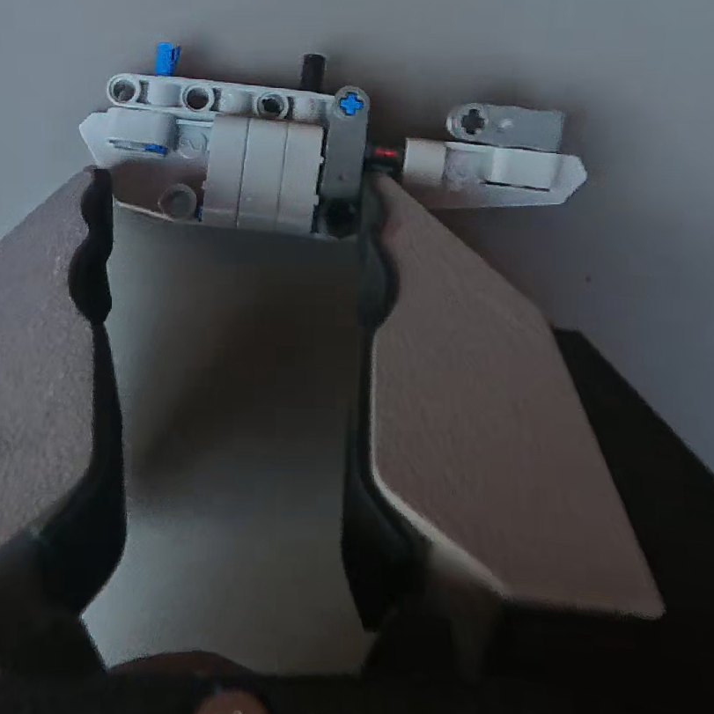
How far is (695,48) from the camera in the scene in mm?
181

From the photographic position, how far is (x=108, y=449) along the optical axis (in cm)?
7.6

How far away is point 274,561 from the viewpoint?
0.483ft

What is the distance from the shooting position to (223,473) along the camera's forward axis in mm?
147

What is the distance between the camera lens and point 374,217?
0.122 m

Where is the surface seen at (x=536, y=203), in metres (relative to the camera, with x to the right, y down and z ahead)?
(0.037, -0.035, 0.158)

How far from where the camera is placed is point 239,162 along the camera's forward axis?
137 millimetres

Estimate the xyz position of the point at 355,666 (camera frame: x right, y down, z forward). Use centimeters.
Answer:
(-0.3, 5.7, 14.9)

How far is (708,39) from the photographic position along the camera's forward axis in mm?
182

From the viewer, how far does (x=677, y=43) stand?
0.180 m

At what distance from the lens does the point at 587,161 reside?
0.171 metres
